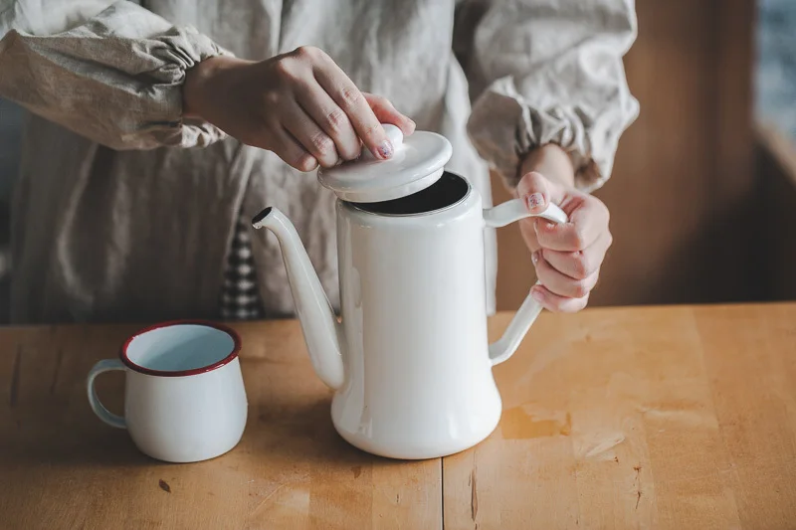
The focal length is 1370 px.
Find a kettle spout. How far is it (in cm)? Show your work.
Location: (307, 299)
Edges: (274, 208), (339, 387)
Apparent span = √((339 − 274)² + (387 − 208)²) = 190 px
True span ≈ 12.7 cm
Depth = focal length × true span ÷ apparent span = 1370 × 12.7 ÷ 190 = 91.6 cm
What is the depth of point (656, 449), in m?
0.937
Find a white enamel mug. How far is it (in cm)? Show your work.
Location: (178, 391)
Edges: (97, 363), (246, 417)
Apparent span = √((246 − 97)² + (417 − 363)²) = 158 px
True span ≈ 10.7 cm
Depth = focal length × true span ÷ apparent span = 1370 × 10.7 ÷ 158 = 92.8 cm
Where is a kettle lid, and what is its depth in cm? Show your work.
Location: (392, 171)
Edges: (325, 187), (452, 148)
Apparent span = √((452 − 325)² + (187 − 148)²) = 133 px
True span ≈ 8.1 cm
Depth = focal length × true span ÷ apparent span = 1370 × 8.1 ÷ 133 = 83.4 cm
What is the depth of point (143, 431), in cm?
91.5
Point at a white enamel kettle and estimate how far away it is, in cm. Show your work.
Location: (405, 301)
Edges: (390, 125), (417, 456)
Apparent span = √((417 − 390)² + (456 − 125)²) = 332 px
True span ≈ 21.8 cm
Depth = focal length × true span ÷ apparent span = 1370 × 21.8 ÷ 332 = 90.0 cm
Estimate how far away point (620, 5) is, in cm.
110.7
